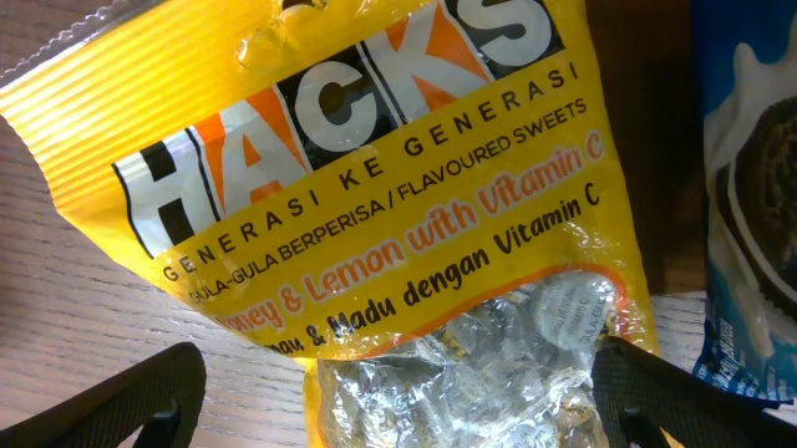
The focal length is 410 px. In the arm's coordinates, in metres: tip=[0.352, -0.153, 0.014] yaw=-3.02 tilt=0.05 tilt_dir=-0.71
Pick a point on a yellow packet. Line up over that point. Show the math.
Yellow packet: at (336, 162)
Where the gripper would land: (393, 370)
Gap right in the picture ≈ -0.010 m
Gap up in the picture ≈ 0.051 m
Picture right, in the arm's axes = (cos(yaw), sin(yaw)) = (cos(-3.02), sin(-3.02)) = (-0.993, -0.121)
Picture up, in the arm's axes = (-sin(yaw), cos(yaw)) = (0.121, -0.993)
Move = gap right × picture right + gap up × picture up = -0.010 × (-0.993, -0.121) + 0.051 × (0.121, -0.993) = (0.016, -0.049) m
New position = tip + move = (0.352, -0.153) + (0.016, -0.049) = (0.368, -0.202) m
Length of the move = √(0.016² + (-0.049)²) = 0.052 m
Lined up to begin with (within 0.02 m)? 0.052 ≥ 0.02, so no
